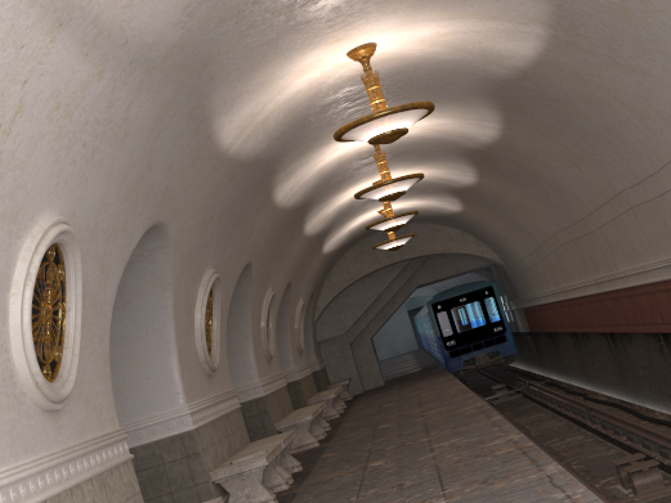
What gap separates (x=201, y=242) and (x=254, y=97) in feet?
7.48

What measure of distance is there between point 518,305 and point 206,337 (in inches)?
761

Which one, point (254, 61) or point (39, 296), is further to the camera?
point (254, 61)

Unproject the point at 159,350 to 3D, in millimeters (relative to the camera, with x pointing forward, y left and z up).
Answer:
(11500, 1782, -1001)

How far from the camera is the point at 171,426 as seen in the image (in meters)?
11.5

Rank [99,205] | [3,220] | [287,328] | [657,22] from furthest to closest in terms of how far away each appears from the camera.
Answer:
[287,328]
[657,22]
[99,205]
[3,220]

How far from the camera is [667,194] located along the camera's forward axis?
12473mm

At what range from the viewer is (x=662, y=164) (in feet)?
39.2

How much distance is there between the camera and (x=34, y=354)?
6725mm

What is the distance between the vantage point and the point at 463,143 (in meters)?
17.2

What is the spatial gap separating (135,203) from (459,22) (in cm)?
356

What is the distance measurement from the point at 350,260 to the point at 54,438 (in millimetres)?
23066

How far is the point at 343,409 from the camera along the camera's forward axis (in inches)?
988

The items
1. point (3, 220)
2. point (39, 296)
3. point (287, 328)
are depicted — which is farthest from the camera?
point (287, 328)

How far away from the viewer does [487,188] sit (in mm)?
21034

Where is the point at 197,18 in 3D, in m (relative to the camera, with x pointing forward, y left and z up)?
(7.76, 0.94, 1.58)

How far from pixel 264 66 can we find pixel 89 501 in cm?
417

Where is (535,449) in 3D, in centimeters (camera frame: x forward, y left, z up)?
(989, -172, -171)

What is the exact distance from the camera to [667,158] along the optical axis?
1168 cm

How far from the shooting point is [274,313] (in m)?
20.5

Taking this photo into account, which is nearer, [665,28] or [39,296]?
[39,296]

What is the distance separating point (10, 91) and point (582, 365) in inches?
765

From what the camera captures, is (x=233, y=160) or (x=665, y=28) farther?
(x=233, y=160)
